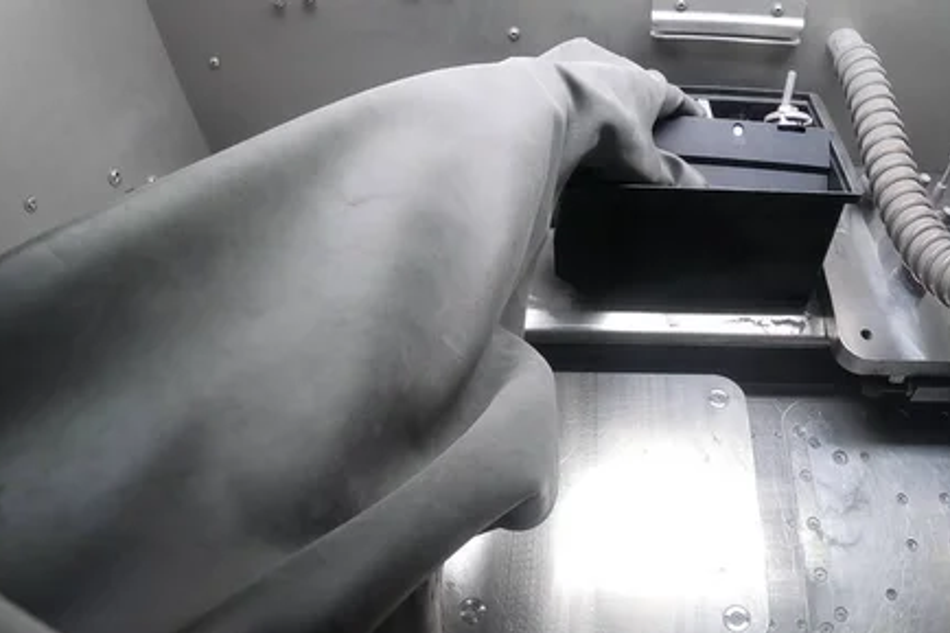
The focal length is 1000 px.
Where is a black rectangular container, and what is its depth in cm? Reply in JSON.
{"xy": [712, 222], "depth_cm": 89.0}
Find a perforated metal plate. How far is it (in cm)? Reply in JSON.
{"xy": [631, 528], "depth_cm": 88.3}
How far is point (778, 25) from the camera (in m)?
1.001
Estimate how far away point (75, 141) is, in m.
0.907
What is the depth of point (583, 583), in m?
0.856
